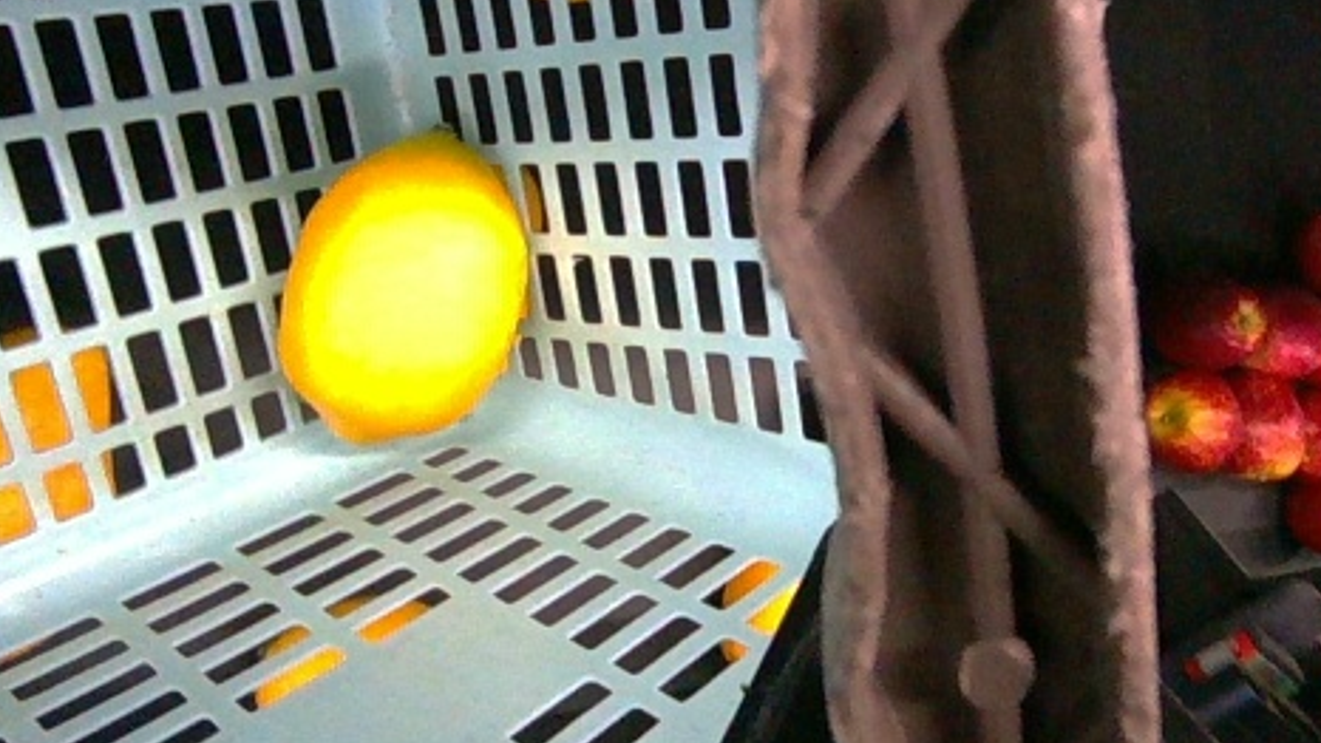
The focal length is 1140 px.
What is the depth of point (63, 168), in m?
0.27
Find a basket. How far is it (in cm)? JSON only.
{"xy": [165, 730], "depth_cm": 23.5}
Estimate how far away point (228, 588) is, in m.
0.28
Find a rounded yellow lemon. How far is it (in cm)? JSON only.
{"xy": [409, 287], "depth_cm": 28.3}
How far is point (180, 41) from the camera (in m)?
0.28
